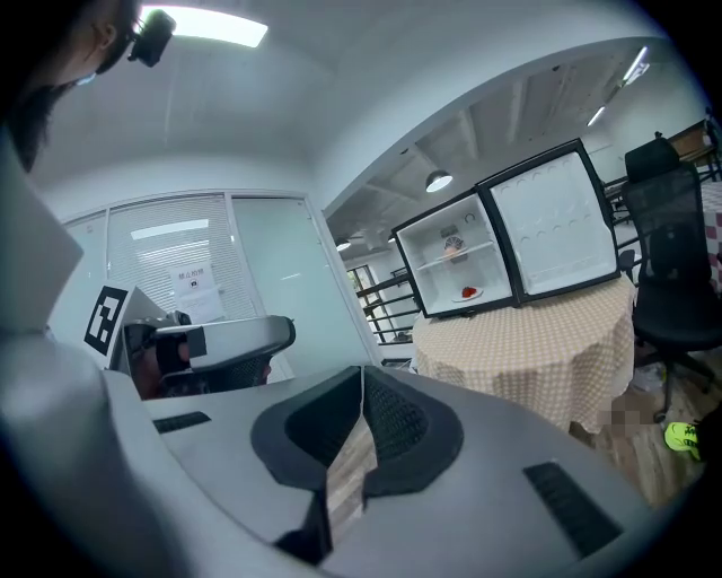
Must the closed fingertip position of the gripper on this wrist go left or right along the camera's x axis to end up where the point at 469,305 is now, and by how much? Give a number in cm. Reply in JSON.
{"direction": "right", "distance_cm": 47.2}

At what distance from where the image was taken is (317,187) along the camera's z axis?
2187 millimetres

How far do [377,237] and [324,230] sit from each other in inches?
109.10

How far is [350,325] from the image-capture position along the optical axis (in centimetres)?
200.2

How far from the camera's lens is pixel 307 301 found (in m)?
1.712

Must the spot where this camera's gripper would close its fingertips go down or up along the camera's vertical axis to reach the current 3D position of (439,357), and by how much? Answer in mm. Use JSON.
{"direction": "down", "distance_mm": 191}

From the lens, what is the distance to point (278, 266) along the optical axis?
1.587 metres

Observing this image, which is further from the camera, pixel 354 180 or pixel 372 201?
pixel 372 201

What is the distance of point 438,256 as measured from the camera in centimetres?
88.8

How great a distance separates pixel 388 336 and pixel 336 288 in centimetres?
139.3

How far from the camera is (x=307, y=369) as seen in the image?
149.1 centimetres

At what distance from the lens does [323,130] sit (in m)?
1.888

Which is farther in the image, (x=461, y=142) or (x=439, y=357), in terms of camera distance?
(x=461, y=142)

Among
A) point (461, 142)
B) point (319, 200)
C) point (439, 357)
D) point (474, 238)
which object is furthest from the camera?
point (461, 142)

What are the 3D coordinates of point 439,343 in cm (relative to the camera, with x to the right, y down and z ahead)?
(29.9, 22.5, 60.5)

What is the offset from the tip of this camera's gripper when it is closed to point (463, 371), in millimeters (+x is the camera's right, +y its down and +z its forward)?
(292, 191, 302)

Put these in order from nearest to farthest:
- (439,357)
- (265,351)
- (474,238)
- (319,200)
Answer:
(265,351), (439,357), (474,238), (319,200)

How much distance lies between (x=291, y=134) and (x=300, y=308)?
2812 mm

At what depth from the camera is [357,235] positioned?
15.436 feet

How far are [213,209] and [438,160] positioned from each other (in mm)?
4456

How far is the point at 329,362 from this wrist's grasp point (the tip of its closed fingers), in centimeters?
177.3

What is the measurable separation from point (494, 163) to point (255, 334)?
16.865 ft

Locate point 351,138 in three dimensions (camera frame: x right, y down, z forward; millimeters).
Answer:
(-121, -1743, 1658)

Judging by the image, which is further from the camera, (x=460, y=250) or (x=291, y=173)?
(x=291, y=173)

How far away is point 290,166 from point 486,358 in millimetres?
2787

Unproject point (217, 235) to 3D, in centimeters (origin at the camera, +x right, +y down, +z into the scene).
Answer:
(-128.0, -44.2, 121.8)

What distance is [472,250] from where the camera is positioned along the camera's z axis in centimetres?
64.2
